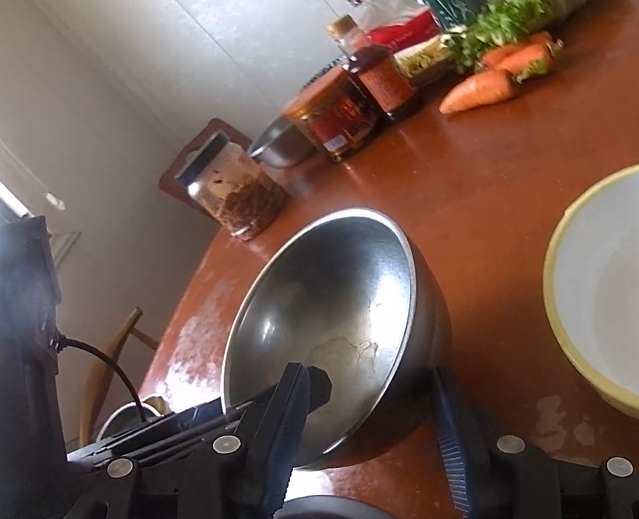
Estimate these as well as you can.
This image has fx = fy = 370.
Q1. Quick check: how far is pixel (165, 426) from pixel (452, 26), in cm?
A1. Roughly 64.9 cm

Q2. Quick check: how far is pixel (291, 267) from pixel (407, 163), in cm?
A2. Roughly 22.3 cm

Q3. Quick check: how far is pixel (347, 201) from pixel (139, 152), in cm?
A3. Roughly 128.1 cm

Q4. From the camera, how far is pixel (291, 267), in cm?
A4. Roughly 18.6 cm

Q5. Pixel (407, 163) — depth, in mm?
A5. Roughly 357 mm

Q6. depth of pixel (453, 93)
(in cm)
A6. Roughly 34.2 cm

